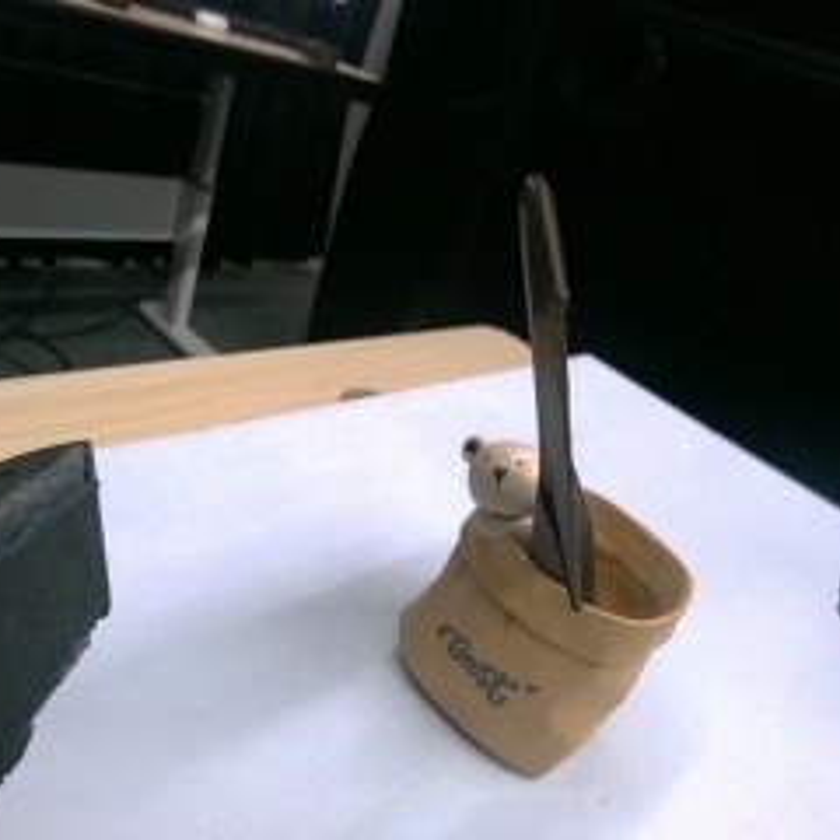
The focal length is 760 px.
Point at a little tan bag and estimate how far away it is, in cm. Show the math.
Location: (526, 666)
Edge pixels: (451, 554), (632, 687)
Size in pixels = √((632 − 451)² + (687 − 554)²) = 225 px
True size ≈ 7.4 cm
Depth = focal length × true size ÷ size in pixels = 760 × 7.4 ÷ 225 = 25.0 cm
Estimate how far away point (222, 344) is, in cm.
198.2
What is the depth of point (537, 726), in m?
0.252
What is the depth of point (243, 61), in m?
1.098
